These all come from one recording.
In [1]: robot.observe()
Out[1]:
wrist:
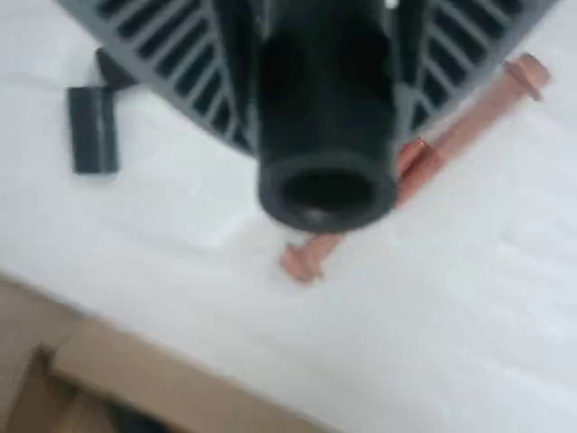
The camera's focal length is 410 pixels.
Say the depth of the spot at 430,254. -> 31.6 cm
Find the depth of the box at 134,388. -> 32.3 cm
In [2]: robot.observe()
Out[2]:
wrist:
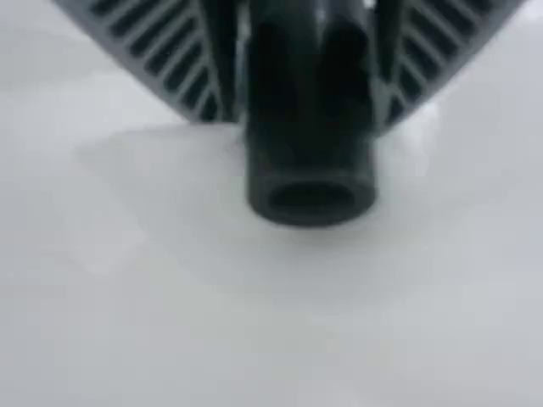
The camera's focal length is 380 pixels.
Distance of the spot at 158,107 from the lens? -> 12.2 cm
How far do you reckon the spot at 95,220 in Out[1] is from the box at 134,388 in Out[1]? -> 14.9 cm
